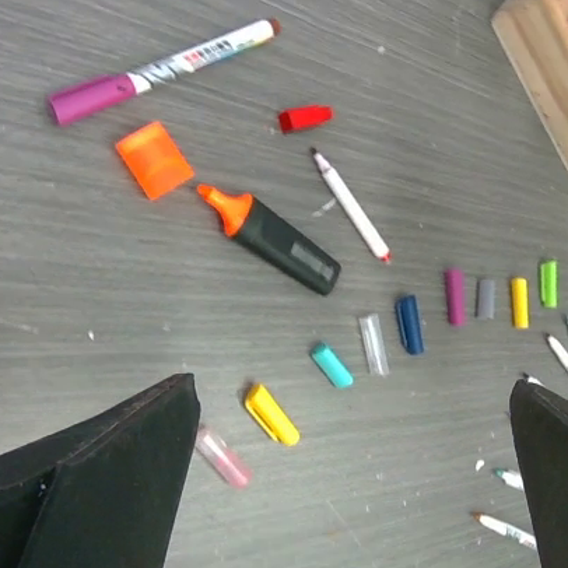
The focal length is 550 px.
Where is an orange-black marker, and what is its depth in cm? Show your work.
Position in the image: (251, 224)
Edges: (199, 185), (333, 285)
Span in pixels = √((333 − 199)² + (285 − 185)²) = 167 px
True span ≈ 9.8 cm
Depth = focal length × true span / span in pixels = 550 × 9.8 / 167 = 32.3 cm
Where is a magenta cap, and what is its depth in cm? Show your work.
Position in the image: (101, 93)
Edges: (53, 111), (131, 80)
Span in pixels = √((131 − 53)² + (111 − 80)²) = 84 px
True span ≈ 4.0 cm
Depth = focal length × true span / span in pixels = 550 × 4.0 / 84 = 26.2 cm
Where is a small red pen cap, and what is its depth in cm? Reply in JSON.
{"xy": [297, 119], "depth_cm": 32.1}
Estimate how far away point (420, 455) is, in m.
0.402
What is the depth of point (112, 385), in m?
0.272
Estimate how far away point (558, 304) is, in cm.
51.0
